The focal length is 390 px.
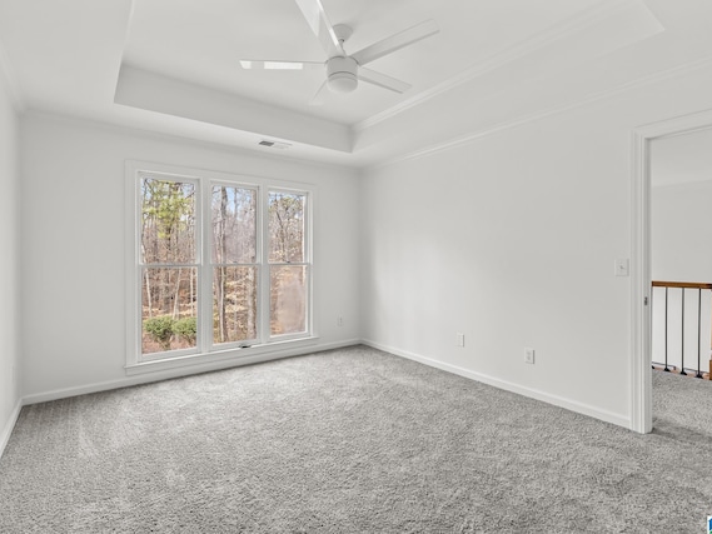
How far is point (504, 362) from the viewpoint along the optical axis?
11.9 feet

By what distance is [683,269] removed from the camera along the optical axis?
263 inches

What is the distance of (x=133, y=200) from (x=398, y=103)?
8.85 ft

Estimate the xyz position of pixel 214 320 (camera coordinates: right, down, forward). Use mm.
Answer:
(-1545, 587, 4289)

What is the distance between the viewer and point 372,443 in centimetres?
258

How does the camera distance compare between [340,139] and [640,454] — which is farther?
[340,139]

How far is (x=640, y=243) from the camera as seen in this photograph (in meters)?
2.72

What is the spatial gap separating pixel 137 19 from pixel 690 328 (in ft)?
28.5

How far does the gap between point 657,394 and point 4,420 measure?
196 inches

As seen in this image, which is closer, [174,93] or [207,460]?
[207,460]

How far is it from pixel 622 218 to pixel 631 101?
0.81 meters

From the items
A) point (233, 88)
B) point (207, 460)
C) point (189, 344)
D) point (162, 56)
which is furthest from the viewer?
point (189, 344)

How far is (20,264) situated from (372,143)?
3.32 m

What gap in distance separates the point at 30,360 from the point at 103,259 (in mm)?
987

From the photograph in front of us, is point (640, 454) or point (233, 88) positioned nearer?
point (640, 454)

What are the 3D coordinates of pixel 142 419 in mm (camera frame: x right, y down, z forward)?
(-1607, 1146, 2947)

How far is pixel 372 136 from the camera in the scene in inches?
166

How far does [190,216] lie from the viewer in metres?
4.12

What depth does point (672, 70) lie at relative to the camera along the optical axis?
99.9 inches

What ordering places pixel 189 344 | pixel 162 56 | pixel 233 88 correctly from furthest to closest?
pixel 189 344 → pixel 233 88 → pixel 162 56

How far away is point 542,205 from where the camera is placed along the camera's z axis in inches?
131

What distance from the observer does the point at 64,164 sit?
11.1 ft

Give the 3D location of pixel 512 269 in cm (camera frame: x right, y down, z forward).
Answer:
(141, 2, 356)
